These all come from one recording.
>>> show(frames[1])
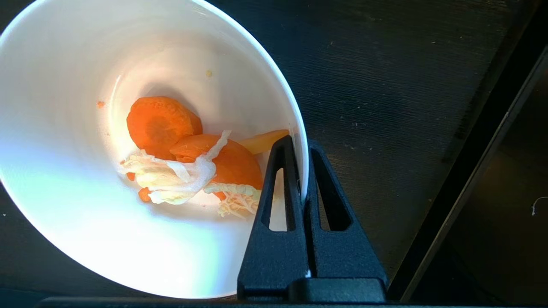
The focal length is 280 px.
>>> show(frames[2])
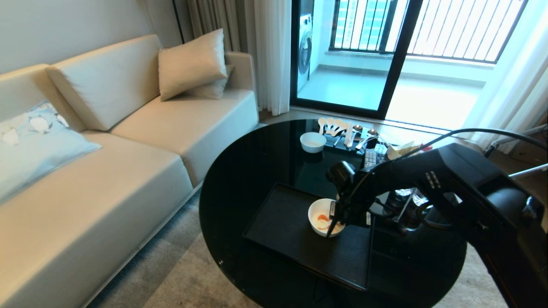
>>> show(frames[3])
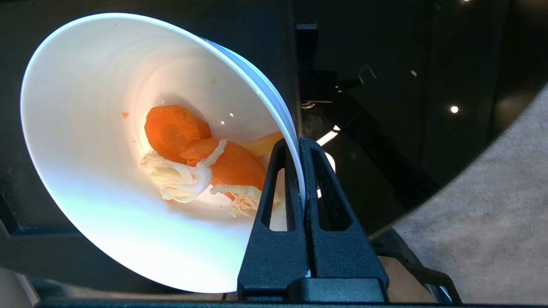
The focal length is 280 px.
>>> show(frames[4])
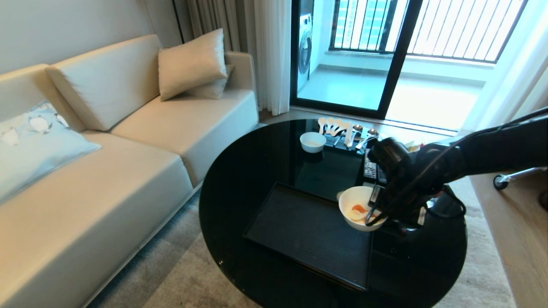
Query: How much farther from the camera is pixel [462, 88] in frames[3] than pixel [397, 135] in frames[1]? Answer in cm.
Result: 7.6
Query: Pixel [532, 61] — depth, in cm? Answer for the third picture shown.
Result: 21.7
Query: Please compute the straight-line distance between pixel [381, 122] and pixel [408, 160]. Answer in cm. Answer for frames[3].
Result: 4.7
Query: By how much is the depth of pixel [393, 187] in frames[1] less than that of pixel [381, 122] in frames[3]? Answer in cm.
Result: 8.1
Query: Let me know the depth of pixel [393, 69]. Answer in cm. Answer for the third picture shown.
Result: 23.0
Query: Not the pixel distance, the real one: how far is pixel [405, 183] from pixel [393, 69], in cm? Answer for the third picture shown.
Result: 11.0
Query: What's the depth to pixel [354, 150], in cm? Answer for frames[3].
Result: 26.0
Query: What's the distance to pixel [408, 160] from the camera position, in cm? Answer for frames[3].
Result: 25.9
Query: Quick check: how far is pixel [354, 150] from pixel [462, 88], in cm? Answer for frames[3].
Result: 10.2
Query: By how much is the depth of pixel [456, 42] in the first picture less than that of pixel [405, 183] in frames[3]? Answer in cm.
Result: 13.1
